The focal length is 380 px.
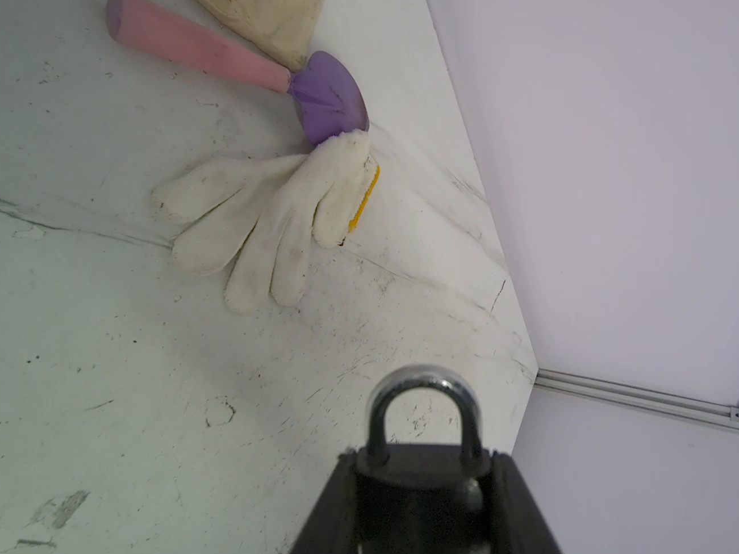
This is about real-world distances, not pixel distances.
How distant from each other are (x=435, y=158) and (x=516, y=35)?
0.167 meters

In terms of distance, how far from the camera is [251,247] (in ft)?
0.971

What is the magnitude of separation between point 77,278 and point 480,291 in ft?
1.581

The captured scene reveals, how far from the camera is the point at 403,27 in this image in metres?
0.418

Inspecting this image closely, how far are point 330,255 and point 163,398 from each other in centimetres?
16.0

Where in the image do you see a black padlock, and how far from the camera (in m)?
(423, 521), 0.086 m

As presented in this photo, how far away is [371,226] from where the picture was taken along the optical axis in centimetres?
40.2

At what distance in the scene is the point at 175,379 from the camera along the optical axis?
0.910 feet

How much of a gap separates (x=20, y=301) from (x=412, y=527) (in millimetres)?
231

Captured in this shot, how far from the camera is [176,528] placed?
0.284 m

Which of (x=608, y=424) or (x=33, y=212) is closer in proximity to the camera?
(x=33, y=212)

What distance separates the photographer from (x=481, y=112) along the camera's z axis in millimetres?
518

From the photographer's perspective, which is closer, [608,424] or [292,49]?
[292,49]

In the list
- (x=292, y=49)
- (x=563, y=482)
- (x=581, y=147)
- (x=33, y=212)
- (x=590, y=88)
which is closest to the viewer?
(x=33, y=212)

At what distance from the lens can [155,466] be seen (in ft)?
0.892

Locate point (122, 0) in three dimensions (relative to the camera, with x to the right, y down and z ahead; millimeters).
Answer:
(-128, -137, 220)

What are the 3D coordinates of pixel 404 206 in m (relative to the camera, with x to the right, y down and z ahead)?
(0.042, -0.076, 0.436)

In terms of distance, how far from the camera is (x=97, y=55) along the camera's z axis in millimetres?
235
